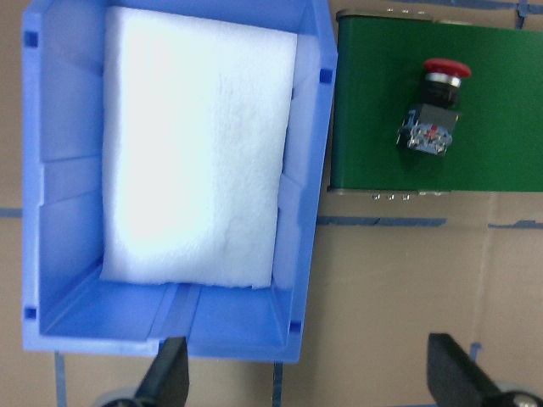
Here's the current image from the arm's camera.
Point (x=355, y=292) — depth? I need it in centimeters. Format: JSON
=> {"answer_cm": 44.6}
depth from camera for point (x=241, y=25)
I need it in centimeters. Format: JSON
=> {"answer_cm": 35.3}
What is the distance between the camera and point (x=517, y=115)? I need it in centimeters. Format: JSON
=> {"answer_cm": 36.0}
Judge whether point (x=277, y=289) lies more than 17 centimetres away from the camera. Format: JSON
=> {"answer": true}
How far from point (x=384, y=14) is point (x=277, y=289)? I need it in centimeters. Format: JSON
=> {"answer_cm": 25.7}
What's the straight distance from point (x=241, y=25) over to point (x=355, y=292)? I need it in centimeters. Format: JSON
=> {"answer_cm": 30.2}
